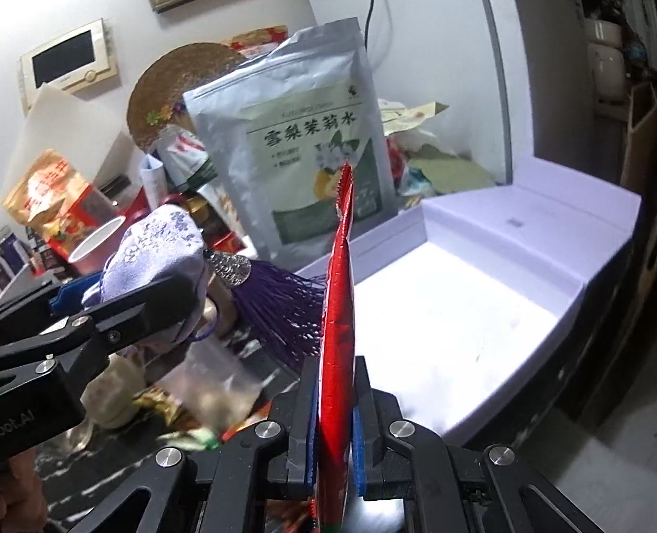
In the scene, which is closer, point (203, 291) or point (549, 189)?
point (203, 291)

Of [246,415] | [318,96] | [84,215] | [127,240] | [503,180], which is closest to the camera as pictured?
[127,240]

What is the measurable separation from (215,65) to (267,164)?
1.149ft

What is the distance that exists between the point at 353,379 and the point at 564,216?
1.325ft

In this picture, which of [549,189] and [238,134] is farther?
[549,189]

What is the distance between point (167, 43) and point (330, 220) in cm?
61.9

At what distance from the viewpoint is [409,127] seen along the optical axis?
458 millimetres

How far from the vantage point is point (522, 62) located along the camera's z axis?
342 mm

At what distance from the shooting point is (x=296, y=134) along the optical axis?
31.4 cm

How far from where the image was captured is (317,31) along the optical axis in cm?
27.0

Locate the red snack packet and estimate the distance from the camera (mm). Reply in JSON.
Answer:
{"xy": [338, 320], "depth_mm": 93}

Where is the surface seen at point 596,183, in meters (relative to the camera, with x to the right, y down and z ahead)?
(0.375, -0.122, 0.331)

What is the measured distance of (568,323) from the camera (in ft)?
0.73

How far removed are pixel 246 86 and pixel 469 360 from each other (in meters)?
0.33

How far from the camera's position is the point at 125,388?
285 mm

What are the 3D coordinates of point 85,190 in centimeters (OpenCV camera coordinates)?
(-40.4, -13.0, 42.2)

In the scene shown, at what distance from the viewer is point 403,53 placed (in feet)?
1.69

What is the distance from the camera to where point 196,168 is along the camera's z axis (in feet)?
1.39
